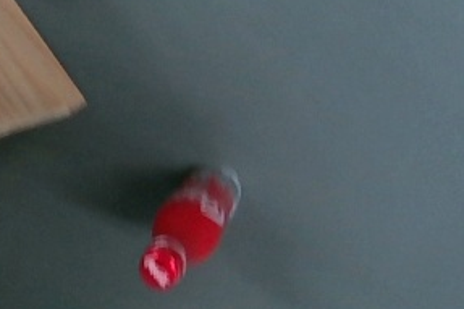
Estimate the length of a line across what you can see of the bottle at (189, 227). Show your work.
Actual size: about 5.3 cm
Edge pixels: (157, 212), (218, 241)
Size in pixels = sqrt((218 - 157)^2 + (241 - 212)^2) = 68 px
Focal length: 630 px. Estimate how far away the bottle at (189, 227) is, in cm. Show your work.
Distance = focal length * actual size / size in pixels = 630 * 5.3 / 68 = 49.1 cm
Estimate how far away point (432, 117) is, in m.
0.53
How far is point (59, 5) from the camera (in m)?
0.57
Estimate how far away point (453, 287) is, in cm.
56.9
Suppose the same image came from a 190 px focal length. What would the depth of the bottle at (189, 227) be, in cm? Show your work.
Distance = focal length * actual size / size in pixels = 190 * 5.3 / 68 = 14.8 cm
